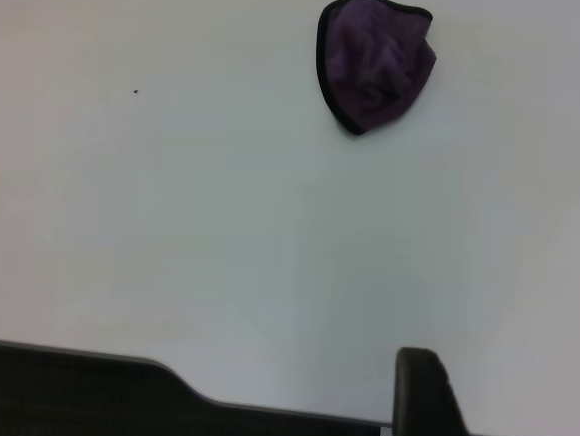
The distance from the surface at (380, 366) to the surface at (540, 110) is 11.5 in.
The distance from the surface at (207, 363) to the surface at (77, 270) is 5.2 in.
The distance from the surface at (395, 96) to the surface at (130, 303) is 11.7 in.
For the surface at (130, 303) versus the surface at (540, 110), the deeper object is the surface at (540, 110).
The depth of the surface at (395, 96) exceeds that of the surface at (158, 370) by 4.0 in.
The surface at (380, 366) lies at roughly 18.4 in from the camera.
